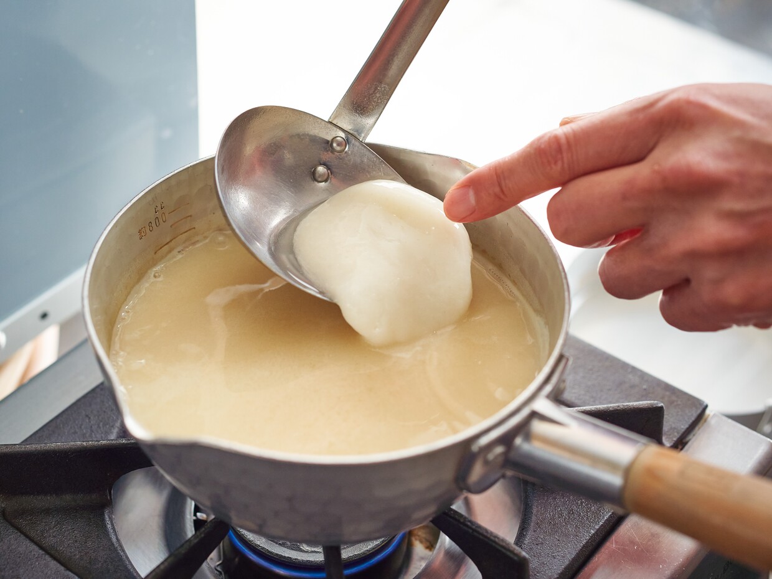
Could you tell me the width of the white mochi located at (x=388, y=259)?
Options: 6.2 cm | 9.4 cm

6.2 cm

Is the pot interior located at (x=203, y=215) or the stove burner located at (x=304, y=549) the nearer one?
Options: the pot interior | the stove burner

the stove burner

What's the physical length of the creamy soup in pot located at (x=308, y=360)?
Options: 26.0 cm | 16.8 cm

16.8 cm

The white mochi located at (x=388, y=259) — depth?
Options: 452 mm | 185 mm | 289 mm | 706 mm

452 mm

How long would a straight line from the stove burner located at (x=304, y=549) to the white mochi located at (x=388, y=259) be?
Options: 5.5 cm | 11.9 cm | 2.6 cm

11.9 cm

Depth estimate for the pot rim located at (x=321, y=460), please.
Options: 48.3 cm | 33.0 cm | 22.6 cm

33.0 cm

